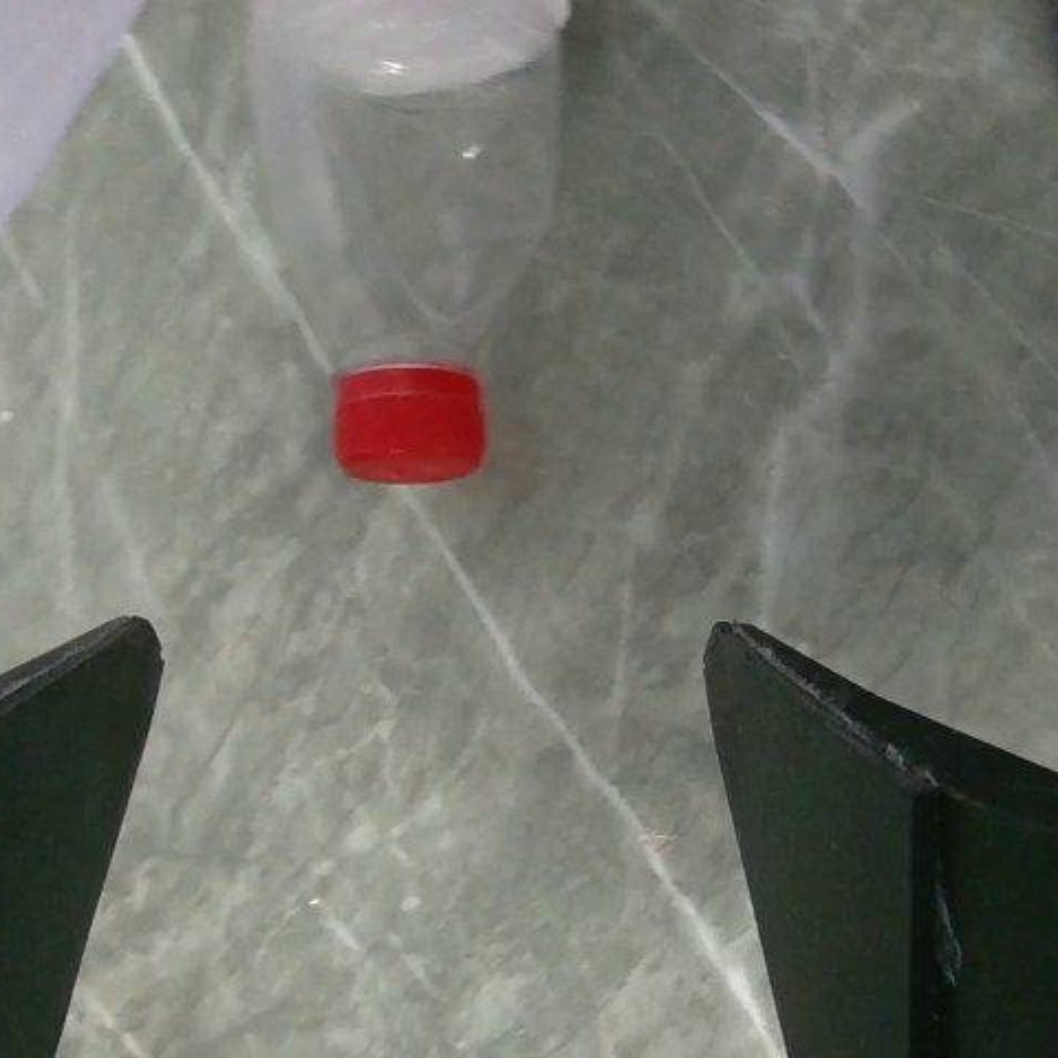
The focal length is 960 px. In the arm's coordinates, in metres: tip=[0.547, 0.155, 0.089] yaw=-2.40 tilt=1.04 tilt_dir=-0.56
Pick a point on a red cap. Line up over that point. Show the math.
Red cap: pixel (408, 406)
Where the gripper would land: (578, 639)
Gap right in the image ≈ -0.019 m
Gap up in the image ≈ 0.046 m
Image right, in the arm's axes = (cos(yaw), sin(yaw)) = (cos(-2.40), sin(-2.40)) = (-0.737, -0.675)
Image up, in the arm's axes = (-sin(yaw), cos(yaw)) = (0.675, -0.737)
Move = gap right × image right + gap up × image up = -0.019 × (-0.737, -0.675) + 0.046 × (0.675, -0.737) = (0.045, -0.021) m
New position = tip + move = (0.547, 0.155) + (0.045, -0.021) = (0.592, 0.134) m
Distance to move = √(0.045² + (-0.021)²) = 0.050 m
Lined up already (within 0.02 m)? 0.050 ≥ 0.02, so no
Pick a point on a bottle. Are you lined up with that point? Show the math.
Bottle: pixel (402, 87)
Where the gripper would land: (578, 639)
Gap right in the image ≈ -0.029 m
Gap up in the image ≈ 0.123 m
Image right, in the arm's axes = (cos(yaw), sin(yaw)) = (cos(-2.40), sin(-2.40)) = (-0.737, -0.675)
Image up, in the arm's axes = (-sin(yaw), cos(yaw)) = (0.675, -0.737)
Move = gap right × image right + gap up × image up = -0.029 × (-0.737, -0.675) + 0.123 × (0.675, -0.737) = (0.104, -0.071) m
New position = tip + move = (0.547, 0.155) + (0.104, -0.071) = (0.651, 0.084) m
Distance to move = √(0.104² + (-0.071)²) = 0.126 m
Lined up (within 0.02 m)? 0.126 ≥ 0.02, so no
